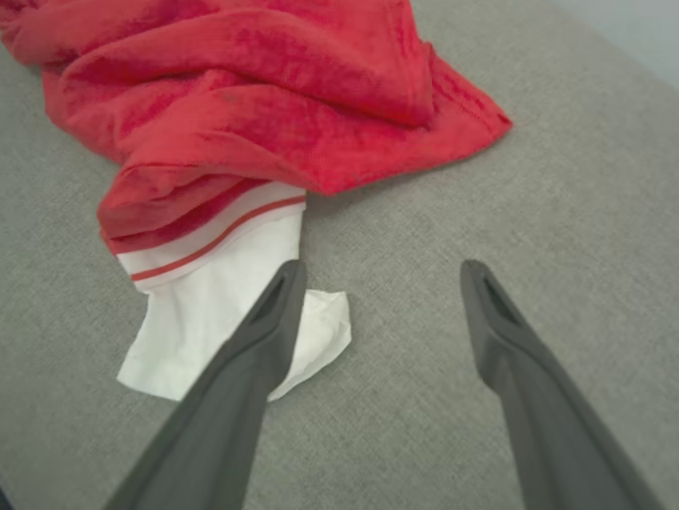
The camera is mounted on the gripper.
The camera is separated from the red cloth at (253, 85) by 0.20 metres.
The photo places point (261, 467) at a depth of 0.18 metres.
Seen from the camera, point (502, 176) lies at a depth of 0.23 metres.
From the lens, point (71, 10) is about 0.21 metres away.
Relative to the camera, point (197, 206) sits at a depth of 0.20 metres.
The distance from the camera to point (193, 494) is 0.06 metres.
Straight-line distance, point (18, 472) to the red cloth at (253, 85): 0.22 metres.
